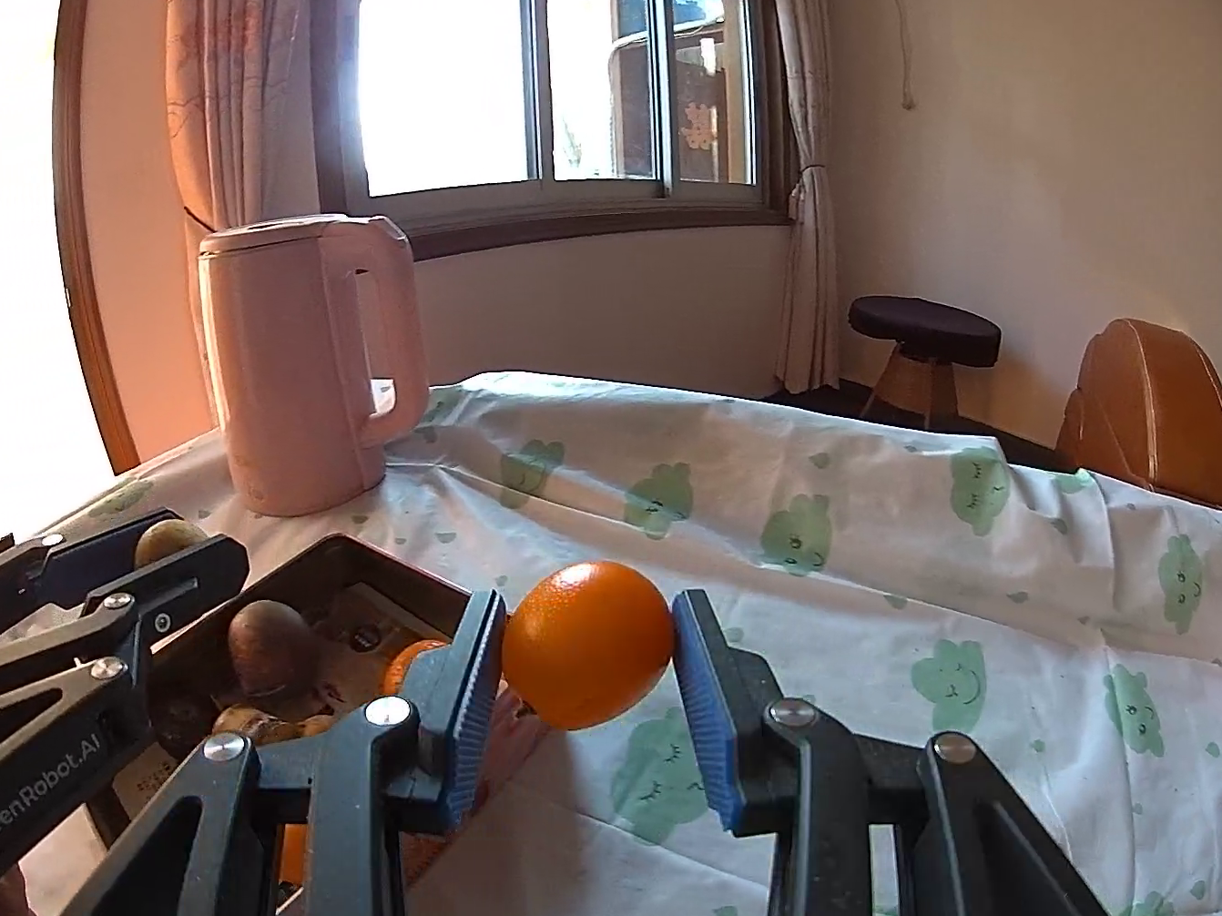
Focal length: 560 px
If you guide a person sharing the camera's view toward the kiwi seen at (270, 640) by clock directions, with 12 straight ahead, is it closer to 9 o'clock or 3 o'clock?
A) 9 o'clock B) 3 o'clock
A) 9 o'clock
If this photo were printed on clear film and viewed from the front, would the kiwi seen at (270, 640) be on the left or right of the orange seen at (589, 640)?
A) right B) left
B) left
